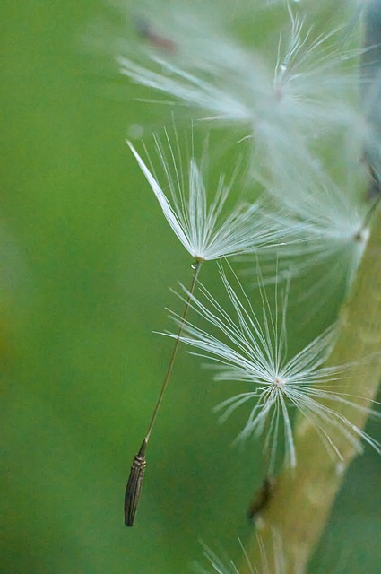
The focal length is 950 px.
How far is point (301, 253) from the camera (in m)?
0.05
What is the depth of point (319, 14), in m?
0.04
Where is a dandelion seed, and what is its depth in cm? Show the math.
Location: (200, 245)
Edge pixels: (130, 525), (200, 169)
Apparent size = sqrt((200 - 130)^2 + (525 - 169)^2) = 363 px
Real size ≈ 1.6 cm
Depth = focal length * real size / apparent size = 950 * 1.6 / 363 = 4.2 cm
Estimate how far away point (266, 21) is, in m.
0.04
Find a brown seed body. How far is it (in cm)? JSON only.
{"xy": [134, 485], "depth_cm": 3.8}
